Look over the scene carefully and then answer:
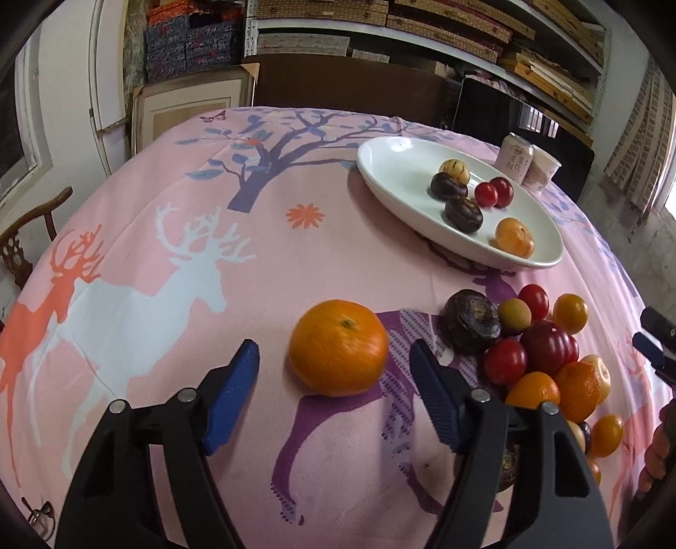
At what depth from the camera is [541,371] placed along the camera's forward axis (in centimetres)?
11.7

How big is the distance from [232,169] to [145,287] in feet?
0.590

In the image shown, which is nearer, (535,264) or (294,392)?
(294,392)

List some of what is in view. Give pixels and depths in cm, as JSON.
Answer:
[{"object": "lone round orange", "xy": [339, 347], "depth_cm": 10.4}]

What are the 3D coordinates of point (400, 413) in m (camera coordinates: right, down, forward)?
(0.035, 0.070, 0.120)

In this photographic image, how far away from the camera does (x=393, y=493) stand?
91mm

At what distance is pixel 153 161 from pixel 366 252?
12.14 inches

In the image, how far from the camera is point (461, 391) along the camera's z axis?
0.243 feet

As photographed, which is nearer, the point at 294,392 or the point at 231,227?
the point at 294,392

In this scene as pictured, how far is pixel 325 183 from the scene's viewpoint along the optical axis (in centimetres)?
25.4

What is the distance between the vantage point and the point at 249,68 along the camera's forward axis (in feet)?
2.516

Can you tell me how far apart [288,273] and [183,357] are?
88mm

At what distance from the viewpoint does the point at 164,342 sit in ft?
0.404

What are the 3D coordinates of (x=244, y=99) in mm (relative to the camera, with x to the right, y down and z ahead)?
(-369, -742, 842)

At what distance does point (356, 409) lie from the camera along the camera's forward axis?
0.120 metres

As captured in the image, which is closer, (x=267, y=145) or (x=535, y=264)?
(x=535, y=264)

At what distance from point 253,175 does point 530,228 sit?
13.25 inches

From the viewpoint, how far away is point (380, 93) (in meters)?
0.881
